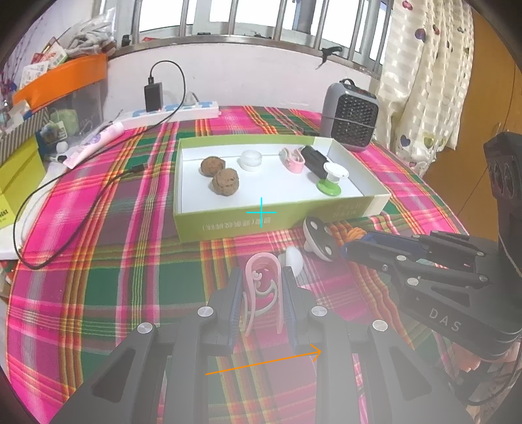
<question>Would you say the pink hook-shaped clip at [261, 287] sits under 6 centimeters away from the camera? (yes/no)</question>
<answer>No</answer>
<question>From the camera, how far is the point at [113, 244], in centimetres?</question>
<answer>15.5 centimeters</answer>
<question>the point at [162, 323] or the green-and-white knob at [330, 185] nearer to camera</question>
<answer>The point at [162, 323]</answer>
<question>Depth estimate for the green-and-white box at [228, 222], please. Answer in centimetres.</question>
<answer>16.3 centimeters</answer>
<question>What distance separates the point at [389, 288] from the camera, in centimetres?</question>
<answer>15.8 centimeters</answer>
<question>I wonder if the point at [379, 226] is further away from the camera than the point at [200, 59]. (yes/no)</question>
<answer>No</answer>
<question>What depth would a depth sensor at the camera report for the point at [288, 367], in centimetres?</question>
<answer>10.9 centimeters</answer>
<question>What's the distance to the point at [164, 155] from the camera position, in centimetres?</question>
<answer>26.7 centimeters</answer>
